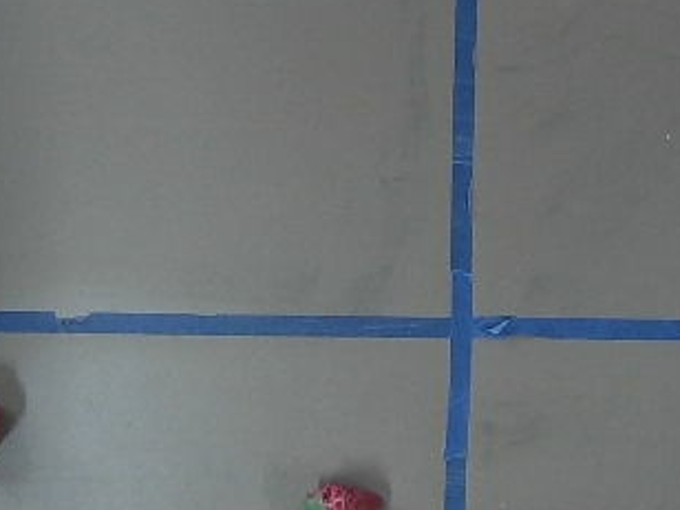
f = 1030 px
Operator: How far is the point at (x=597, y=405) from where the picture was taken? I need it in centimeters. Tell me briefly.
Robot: Along the camera's viewing axis, the point at (x=597, y=405) is 47.9 centimeters out.
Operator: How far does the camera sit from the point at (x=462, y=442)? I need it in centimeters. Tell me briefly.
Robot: In this image, the depth of the point at (x=462, y=442) is roughly 48.1 centimeters.
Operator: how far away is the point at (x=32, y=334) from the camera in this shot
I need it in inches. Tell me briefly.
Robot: From the viewpoint of this photo, the point at (x=32, y=334) is 19.0 inches away.
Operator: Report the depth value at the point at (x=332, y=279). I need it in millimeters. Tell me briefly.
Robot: Seen from the camera, the point at (x=332, y=279) lies at a depth of 479 millimeters.
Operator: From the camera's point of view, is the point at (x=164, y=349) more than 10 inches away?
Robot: yes
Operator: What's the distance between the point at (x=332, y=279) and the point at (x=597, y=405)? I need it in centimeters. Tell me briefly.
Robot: Between the point at (x=332, y=279) and the point at (x=597, y=405), the distance is 13.9 centimeters.
